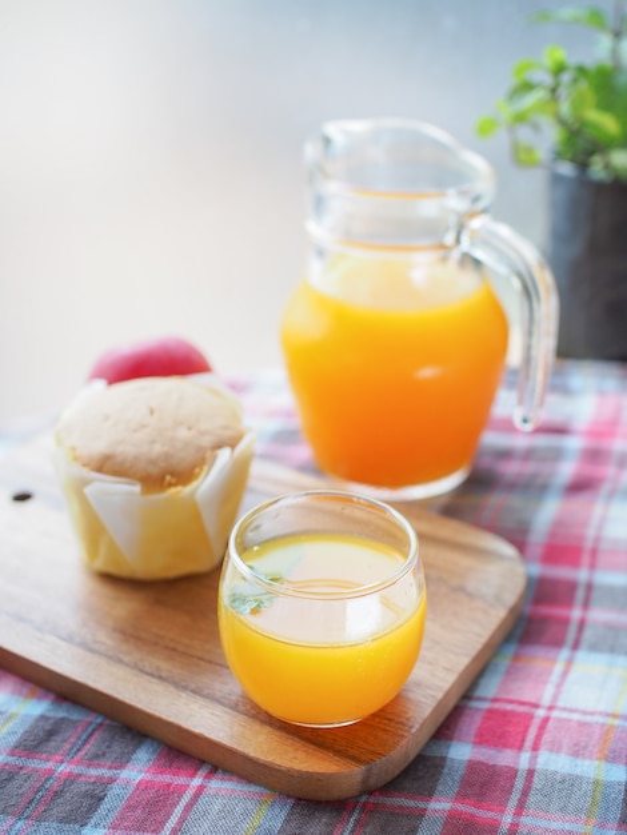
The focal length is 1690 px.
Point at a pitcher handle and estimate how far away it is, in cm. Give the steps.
Position in the image: (532, 308)
Endpoints: (500, 223), (535, 426)
Span in the image = sqrt((535 - 500)^2 + (426 - 223)^2) = 206 px
Physical span ≈ 9.3 cm
Depth = focal length * physical span / span in the image = 1690 * 9.3 / 206 = 76.3 cm
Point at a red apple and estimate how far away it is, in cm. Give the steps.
Position in the image: (150, 360)
Endpoints: (90, 371), (203, 355)
Span in the image = sqrt((203 - 90)^2 + (371 - 355)^2) = 114 px
Physical span ≈ 5.3 cm
Depth = focal length * physical span / span in the image = 1690 * 5.3 / 114 = 78.6 cm
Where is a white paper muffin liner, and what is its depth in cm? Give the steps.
Position in the image: (156, 515)
Endpoints: (74, 523), (239, 504)
Span in the image = sqrt((239 - 74)^2 + (523 - 504)^2) = 166 px
Physical span ≈ 7.0 cm
Depth = focal length * physical span / span in the image = 1690 * 7.0 / 166 = 71.3 cm
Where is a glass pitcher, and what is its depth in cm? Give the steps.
Position in the image: (407, 308)
Endpoints: (402, 122), (412, 498)
Span in the image = sqrt((412 - 402)^2 + (498 - 122)^2) = 376 px
Physical span ≈ 17.2 cm
Depth = focal length * physical span / span in the image = 1690 * 17.2 / 376 = 77.3 cm
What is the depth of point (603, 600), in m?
0.73
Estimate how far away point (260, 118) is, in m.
1.01
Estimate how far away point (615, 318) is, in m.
0.94
